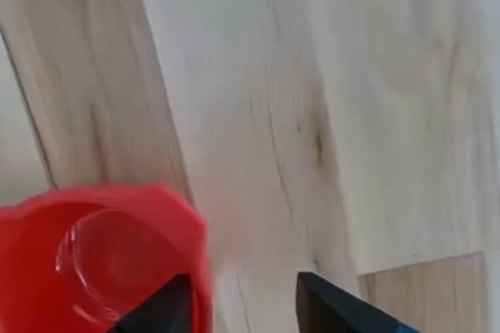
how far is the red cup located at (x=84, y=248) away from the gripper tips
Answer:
About 2.2 inches.
